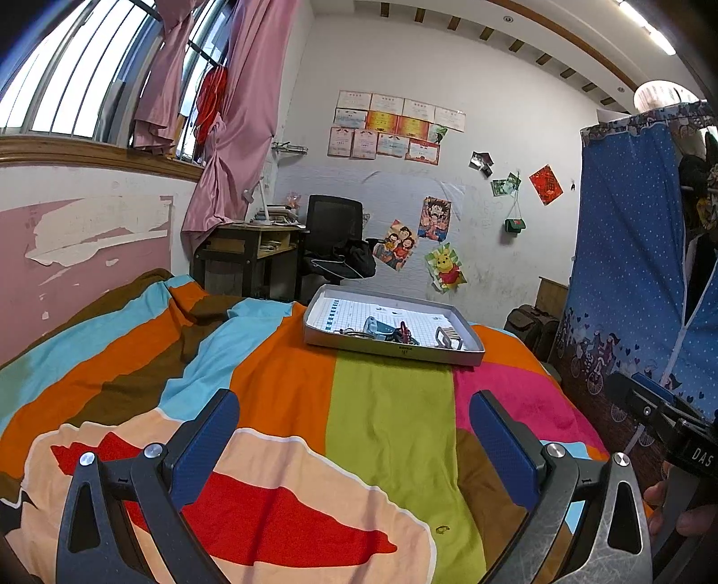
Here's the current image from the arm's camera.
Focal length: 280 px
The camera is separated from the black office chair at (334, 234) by 200.3 cm.
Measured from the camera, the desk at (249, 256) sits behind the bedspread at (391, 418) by 77.5 cm.
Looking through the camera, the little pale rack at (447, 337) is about 49.2 cm away.
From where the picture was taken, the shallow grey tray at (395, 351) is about 47.7 cm away.
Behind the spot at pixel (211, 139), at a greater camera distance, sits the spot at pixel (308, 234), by 85.9 cm.
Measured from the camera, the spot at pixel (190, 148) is 100.6 cm away.
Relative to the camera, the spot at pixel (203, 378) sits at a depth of 44.3 cm.
